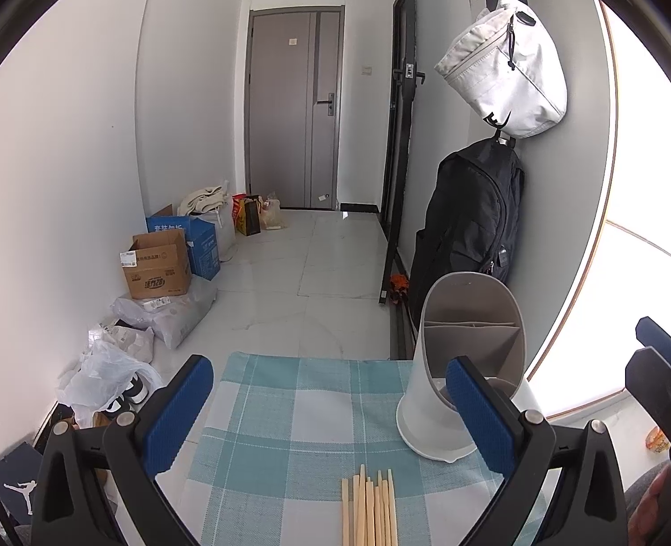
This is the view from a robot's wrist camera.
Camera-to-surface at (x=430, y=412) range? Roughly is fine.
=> Close to 8 in.
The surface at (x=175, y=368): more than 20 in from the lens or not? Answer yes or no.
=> yes
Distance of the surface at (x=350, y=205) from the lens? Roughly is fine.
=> About 99 in.
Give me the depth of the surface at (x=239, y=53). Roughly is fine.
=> Depth: 68 in.
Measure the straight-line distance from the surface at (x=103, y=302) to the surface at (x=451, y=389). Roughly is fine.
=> Close to 46 in.
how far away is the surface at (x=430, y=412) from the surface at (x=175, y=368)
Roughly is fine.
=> They're about 35 in apart.
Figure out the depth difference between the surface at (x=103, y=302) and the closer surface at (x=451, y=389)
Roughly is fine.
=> Close to 27 in.
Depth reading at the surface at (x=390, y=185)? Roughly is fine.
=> About 82 in from the camera.
